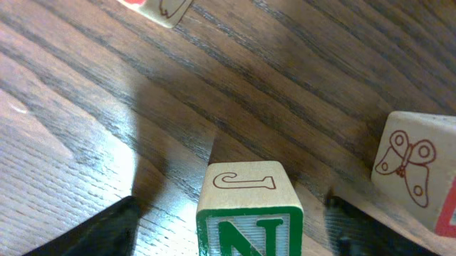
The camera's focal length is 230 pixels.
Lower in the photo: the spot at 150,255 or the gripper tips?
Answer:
In the photo, the spot at 150,255 appears lower than the gripper tips.
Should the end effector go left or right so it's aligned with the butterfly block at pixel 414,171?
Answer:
Hmm, right.
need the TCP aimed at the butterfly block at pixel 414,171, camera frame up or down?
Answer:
The gripper should go up.
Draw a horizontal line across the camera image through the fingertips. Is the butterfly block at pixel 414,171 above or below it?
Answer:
In the camera image, the butterfly block at pixel 414,171 is above the fingertips.
